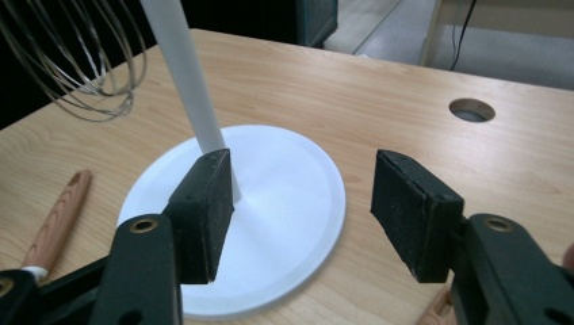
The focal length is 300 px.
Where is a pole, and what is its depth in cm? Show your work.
Location: (183, 67)
Endpoints: (172, 78), (200, 67)
Span in the image = √((200 − 172)² + (78 − 67)²) = 30 px
Actual span ≈ 1.8 cm
Distance = focal length × actual span ÷ span in the image = 300 × 1.8 ÷ 30 = 18.0 cm
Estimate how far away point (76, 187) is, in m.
0.29
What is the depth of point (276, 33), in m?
1.47
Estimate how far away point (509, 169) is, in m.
0.28
